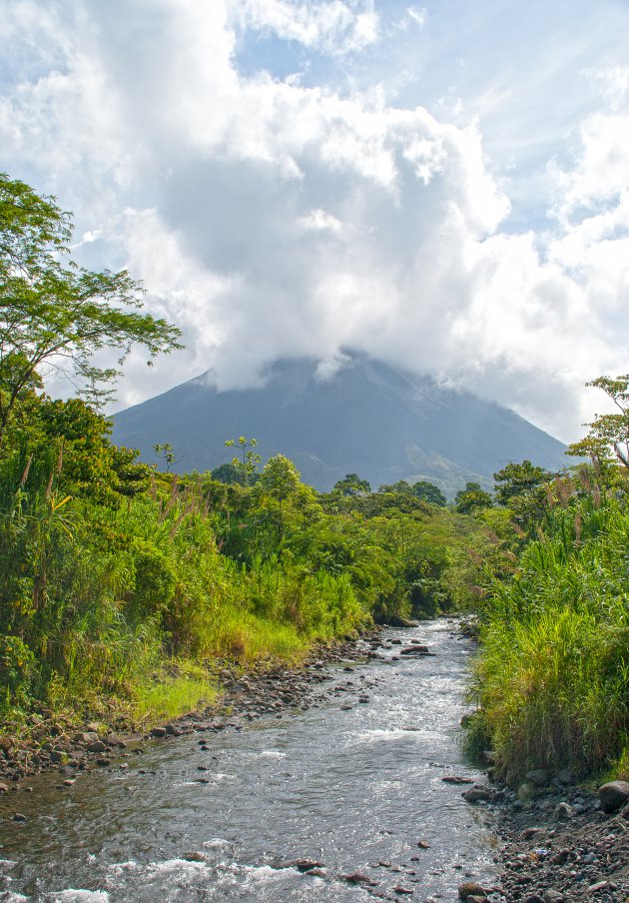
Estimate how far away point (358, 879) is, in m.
6.203
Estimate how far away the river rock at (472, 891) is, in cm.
583.6
